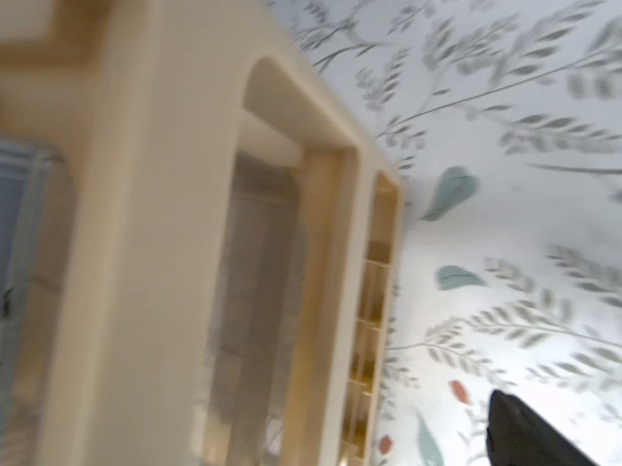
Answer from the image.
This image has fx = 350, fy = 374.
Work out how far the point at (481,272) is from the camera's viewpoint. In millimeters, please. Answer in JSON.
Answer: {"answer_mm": 159}
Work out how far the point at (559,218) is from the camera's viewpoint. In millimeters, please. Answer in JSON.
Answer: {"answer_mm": 140}
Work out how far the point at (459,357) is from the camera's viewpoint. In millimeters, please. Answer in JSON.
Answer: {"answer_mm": 163}
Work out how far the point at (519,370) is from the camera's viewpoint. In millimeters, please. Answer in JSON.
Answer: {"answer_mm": 146}
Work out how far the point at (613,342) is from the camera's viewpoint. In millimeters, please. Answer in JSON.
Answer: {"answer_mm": 126}
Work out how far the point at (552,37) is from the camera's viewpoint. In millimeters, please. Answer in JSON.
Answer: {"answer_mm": 145}
